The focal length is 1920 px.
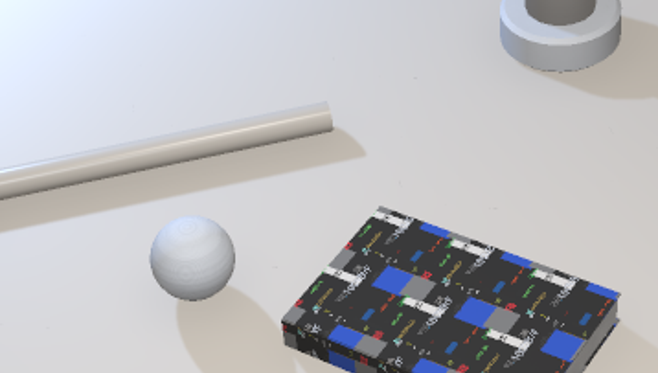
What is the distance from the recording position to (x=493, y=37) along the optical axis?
1634mm

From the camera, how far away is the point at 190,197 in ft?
4.952

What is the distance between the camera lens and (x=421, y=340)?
1337 mm

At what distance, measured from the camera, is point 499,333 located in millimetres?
1337

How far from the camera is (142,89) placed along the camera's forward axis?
1619 millimetres

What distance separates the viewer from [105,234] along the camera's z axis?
1485 millimetres

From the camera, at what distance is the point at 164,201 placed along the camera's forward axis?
1.509 m

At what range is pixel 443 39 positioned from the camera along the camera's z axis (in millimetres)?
1638

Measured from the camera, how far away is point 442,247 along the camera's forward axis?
4.614 feet
